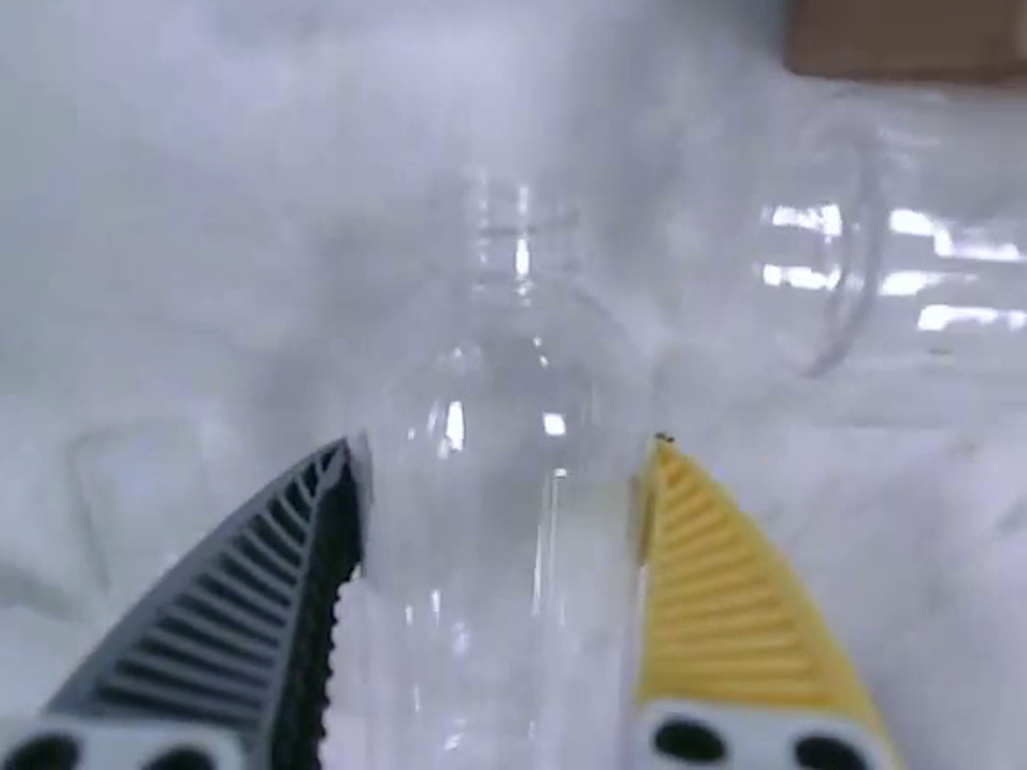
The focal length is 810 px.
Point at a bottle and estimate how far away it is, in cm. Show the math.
Location: (509, 414)
Edges: (372, 470), (631, 474)
Span in pixels = √((631 − 372)² + (474 − 470)²) = 259 px
Physical span ≈ 4.2 cm
Distance = focal length × physical span ÷ span in pixels = 810 × 4.2 ÷ 259 = 13.1 cm
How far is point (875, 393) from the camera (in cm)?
13.4
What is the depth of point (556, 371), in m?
0.127
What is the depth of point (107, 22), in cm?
11.7
